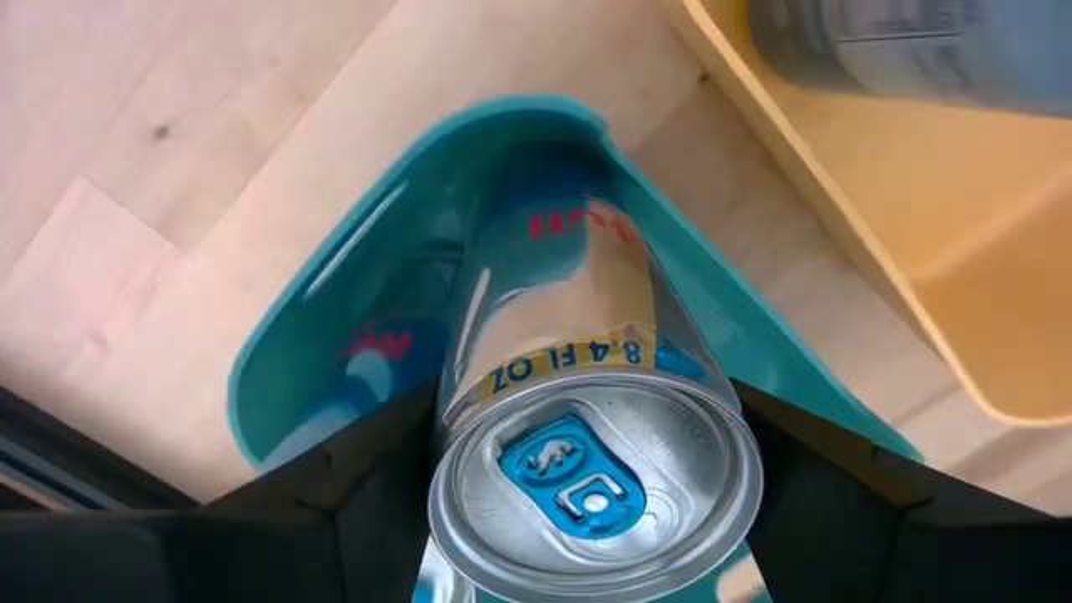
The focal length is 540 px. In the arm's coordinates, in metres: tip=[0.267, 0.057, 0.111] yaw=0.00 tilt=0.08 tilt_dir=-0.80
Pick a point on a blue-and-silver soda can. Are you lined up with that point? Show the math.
Blue-and-silver soda can: pixel (578, 419)
Going straight down, the gripper lands at: (590, 401)
Error right in the image ~ -0.006 m
Error up in the image ~ 0.015 m (measured parallel to the ground, though from here the point appears below the landing spot)
Image right, in the arm's axes = (cos(yaw), sin(yaw)) = (cos(0.00), sin(0.00)) = (1.000, 0.000)
Image up, in the arm's axes = (-sin(yaw), cos(yaw)) = (0.000, 1.000)
Move = error right * image right + error up * image up = -0.006 * (1.000, 0.000) + 0.015 * (0.000, 1.000) = (-0.006, 0.015) m
Goal = tip + move = (0.267, 0.057) + (-0.006, 0.015) = (0.261, 0.072) m
Length of the move = sqrt((-0.006)**2 + 0.015**2) = 0.016 m
Lined up (within 0.02 m)? 0.016 < 0.02, so yes
